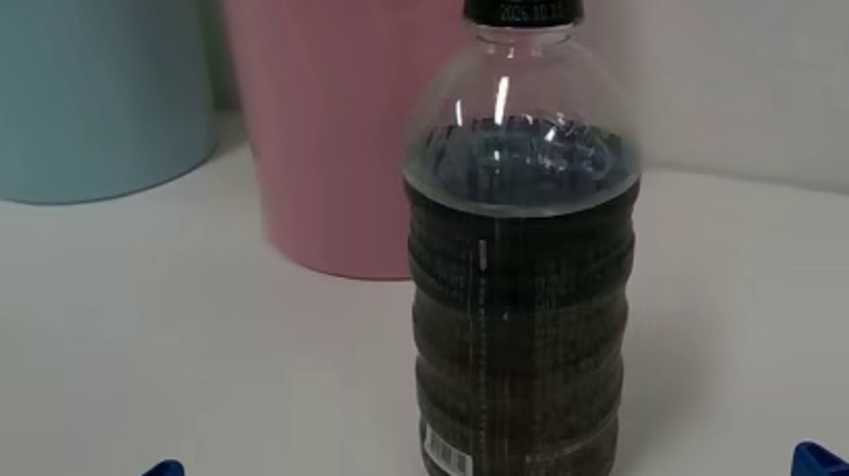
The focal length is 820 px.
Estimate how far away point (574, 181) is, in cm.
21.4
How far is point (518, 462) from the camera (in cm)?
25.4
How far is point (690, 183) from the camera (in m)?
0.500
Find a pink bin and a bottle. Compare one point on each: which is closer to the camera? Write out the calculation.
Pink bin: at (359, 15), depth ≈ 34.0 cm
Bottle: at (516, 282), depth ≈ 21.9 cm
Depths: 21.9 < 34.0
Closer: bottle
